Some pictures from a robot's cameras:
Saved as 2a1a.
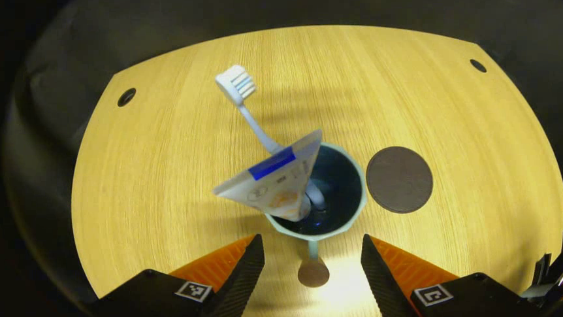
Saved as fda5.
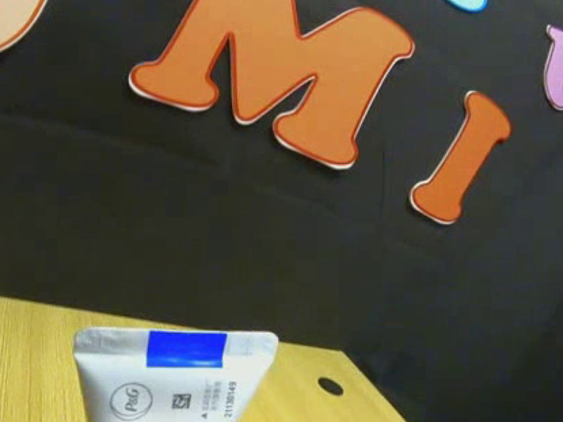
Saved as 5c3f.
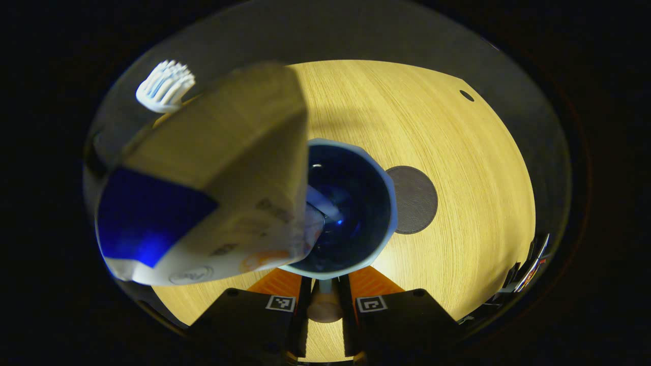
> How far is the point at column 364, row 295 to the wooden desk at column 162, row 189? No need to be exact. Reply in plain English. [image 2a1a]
The actual distance between the point at column 364, row 295 and the wooden desk at column 162, row 189 is close to 365 mm.
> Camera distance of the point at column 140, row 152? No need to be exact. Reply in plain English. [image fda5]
The distance between the lens and the point at column 140, row 152 is 626 mm.
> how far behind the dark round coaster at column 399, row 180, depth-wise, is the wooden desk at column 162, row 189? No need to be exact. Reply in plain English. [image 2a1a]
The wooden desk at column 162, row 189 is more remote from the camera than the dark round coaster at column 399, row 180 by 53 mm.
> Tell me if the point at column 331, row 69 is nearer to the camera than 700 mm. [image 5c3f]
Yes.
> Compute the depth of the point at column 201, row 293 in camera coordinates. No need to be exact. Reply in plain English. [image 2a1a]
Along the camera's viewing axis, the point at column 201, row 293 is 71 mm out.
